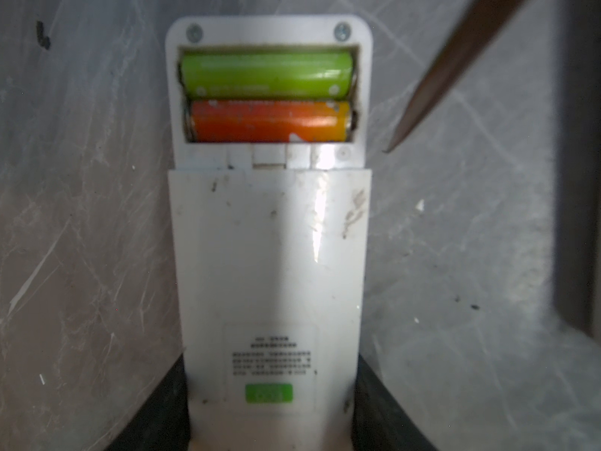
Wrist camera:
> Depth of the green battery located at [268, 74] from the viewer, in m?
0.064 metres
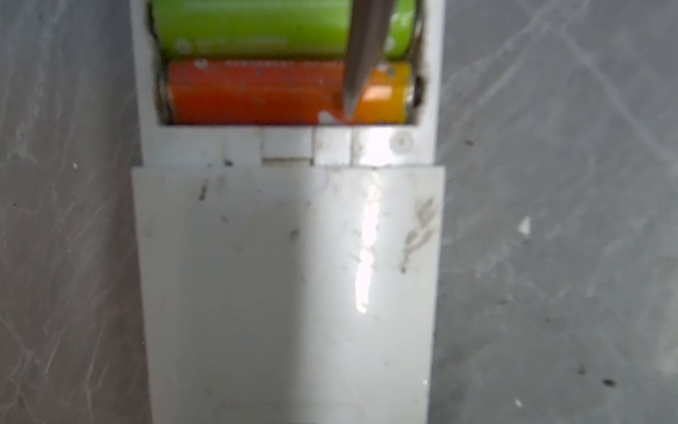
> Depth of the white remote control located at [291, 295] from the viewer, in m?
0.069 metres
